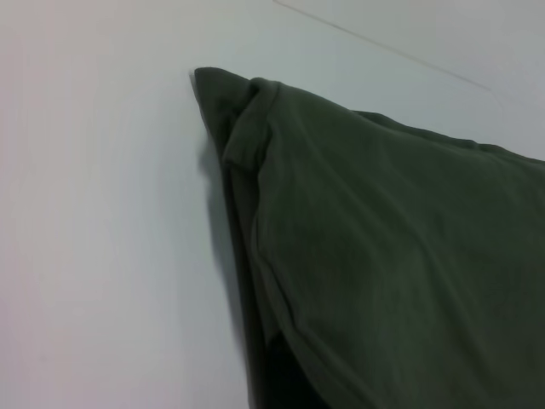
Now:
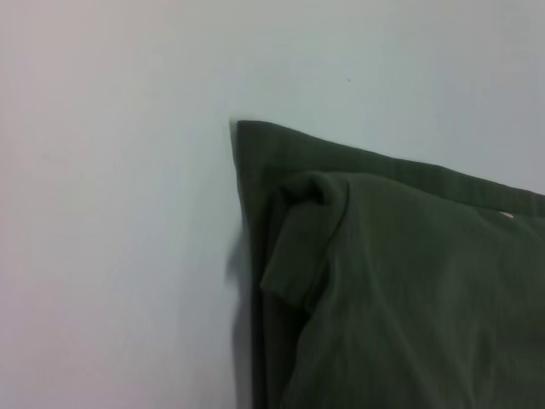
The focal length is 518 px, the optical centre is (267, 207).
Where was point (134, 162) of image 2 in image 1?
[130, 343]
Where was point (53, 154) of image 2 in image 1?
[48, 351]
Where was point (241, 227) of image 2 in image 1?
[248, 390]
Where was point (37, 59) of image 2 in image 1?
[29, 260]
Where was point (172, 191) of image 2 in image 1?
[172, 365]
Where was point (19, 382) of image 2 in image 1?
out of view
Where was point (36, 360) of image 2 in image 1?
out of view
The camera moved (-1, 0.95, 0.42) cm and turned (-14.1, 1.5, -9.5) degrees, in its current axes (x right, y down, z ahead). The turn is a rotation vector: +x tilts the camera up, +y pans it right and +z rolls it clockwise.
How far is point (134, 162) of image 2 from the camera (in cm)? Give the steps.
Same point in image 1: (130, 343)
Lens distortion: small
Corrected for the turn = (130, 343) rotated by (14.1, -1.5, 9.5) degrees = (110, 189)
Parallax in y = 189 - 162 = 27 px
Pixels from centre = 189 - 207 = -18 px
Depth = (focal length × move down - pixels from centre × move ahead) / parallax = (518 × 0.95 - (-18) × 0.42) / 27 = (492.1 - (-7.56)) / 27 = 499.66 / 27 = 18.5 cm
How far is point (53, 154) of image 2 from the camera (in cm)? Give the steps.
Same point in image 1: (48, 351)
Lens distortion: small
Corrected for the turn = (48, 351) rotated by (14.1, -1.5, 9.5) degrees = (28, 183)
Parallax in y = 183 - 154 = 29 px
Pixels from centre = 183 - 207 = -24 px
Depth = (focal length × move down - pixels from centre × move ahead) / parallax = (518 × 0.95 - (-24) × 0.42) / 29 = (492.1 - (-10.08)) / 29 = 502.18 / 29 = 17.3 cm
